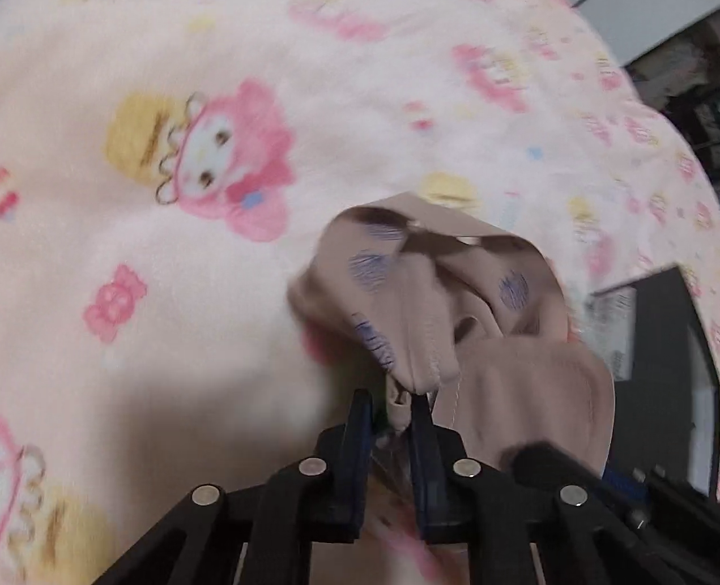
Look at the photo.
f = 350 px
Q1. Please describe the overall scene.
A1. A black gripper is positioned at a folded, brownish-pink item with bluish-purple markings. The item is above a pale pink fabric printed with cartoon characters and candy. A dark, flat object is partly visible at the right side.

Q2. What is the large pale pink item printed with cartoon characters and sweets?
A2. It is a piece of soft fabric bedding, such as a blanket or sheet.

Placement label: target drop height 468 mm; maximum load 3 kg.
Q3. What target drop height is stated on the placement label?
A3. The stated target drop height is 468 mm.

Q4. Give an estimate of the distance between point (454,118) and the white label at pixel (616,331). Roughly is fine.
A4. 0.23 m

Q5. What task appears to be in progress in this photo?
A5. The gripper appears to be grasping or handling a soft, brownish-pink item.

